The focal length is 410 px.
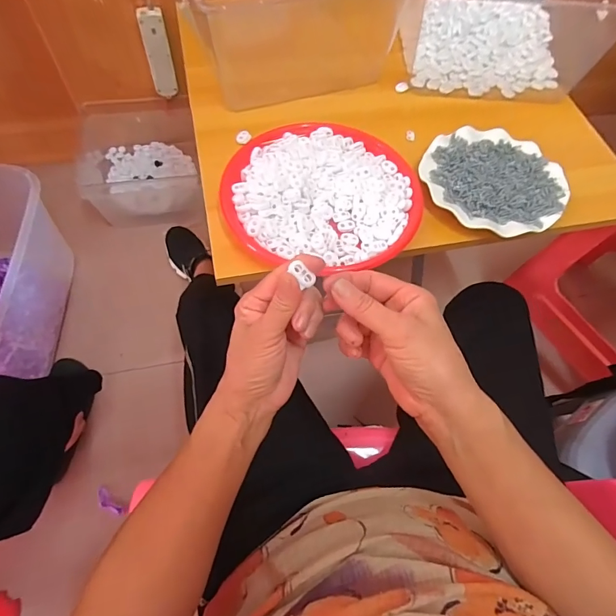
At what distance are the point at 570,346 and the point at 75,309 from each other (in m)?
1.106

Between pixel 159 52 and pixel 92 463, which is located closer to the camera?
pixel 92 463

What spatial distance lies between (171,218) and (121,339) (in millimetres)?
367

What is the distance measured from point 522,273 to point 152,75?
0.975 metres

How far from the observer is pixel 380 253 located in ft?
1.560

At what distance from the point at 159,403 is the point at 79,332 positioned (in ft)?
0.807

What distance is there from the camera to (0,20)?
2.805 feet

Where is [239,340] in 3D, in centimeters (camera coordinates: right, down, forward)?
(-5.4, 2.5, 32.1)

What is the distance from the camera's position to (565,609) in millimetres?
289

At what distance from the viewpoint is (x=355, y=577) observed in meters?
0.307

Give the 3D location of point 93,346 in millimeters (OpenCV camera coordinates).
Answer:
(-479, 88, 918)

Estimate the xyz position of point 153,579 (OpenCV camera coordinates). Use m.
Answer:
(-0.104, 0.183, 0.272)

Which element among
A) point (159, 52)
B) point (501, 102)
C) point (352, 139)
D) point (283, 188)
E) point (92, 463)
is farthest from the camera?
point (159, 52)

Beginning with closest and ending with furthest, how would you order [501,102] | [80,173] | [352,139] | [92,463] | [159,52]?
[352,139], [501,102], [92,463], [159,52], [80,173]

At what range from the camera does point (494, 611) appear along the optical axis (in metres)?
0.276

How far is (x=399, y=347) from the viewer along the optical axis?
10.92 inches

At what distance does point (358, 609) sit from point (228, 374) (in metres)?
0.186

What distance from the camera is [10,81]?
93.7cm

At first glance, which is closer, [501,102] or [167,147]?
[501,102]

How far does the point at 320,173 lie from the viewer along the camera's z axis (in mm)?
516

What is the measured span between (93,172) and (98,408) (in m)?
0.618

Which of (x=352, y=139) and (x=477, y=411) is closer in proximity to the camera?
(x=477, y=411)

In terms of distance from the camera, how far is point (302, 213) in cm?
50.1
